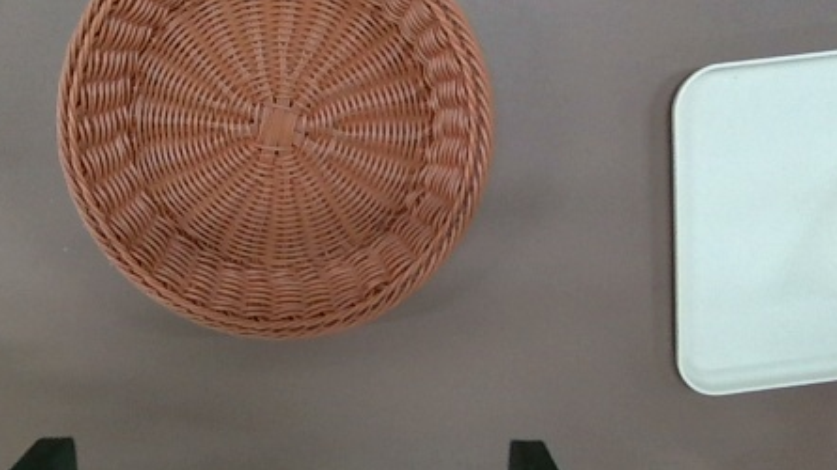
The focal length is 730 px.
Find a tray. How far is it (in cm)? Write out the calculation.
Pixel: (762, 245)
Edge pixels: (811, 55), (811, 382)
Size in the image = 382 - 55 = 327 px
Physical size ≈ 26.5 cm
Depth = focal length * physical size / size in the image = 730 * 26.5 / 327 = 59.2 cm
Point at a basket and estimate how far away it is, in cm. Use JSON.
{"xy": [277, 117], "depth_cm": 53.0}
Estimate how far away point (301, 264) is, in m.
0.552
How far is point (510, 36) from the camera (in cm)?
53.4
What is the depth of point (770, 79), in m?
0.543
